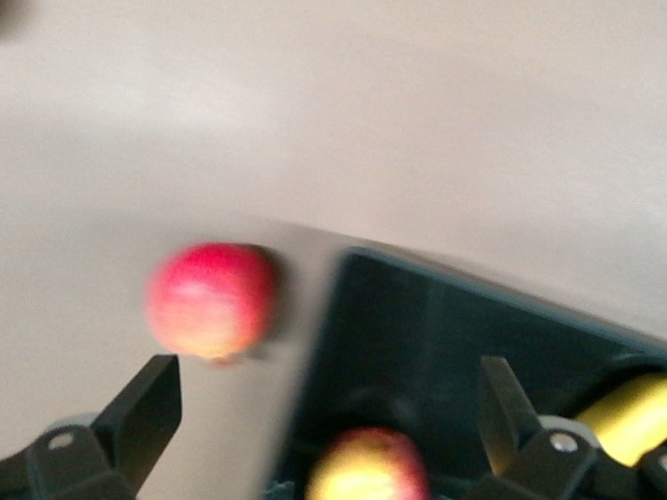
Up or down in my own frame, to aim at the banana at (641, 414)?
down
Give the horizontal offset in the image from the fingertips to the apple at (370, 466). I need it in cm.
right 1.6 centimeters
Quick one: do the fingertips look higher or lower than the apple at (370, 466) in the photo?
higher
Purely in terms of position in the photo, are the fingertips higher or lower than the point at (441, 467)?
higher
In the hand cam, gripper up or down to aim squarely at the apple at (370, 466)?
down
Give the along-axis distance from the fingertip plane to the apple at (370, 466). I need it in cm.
14.8 centimeters
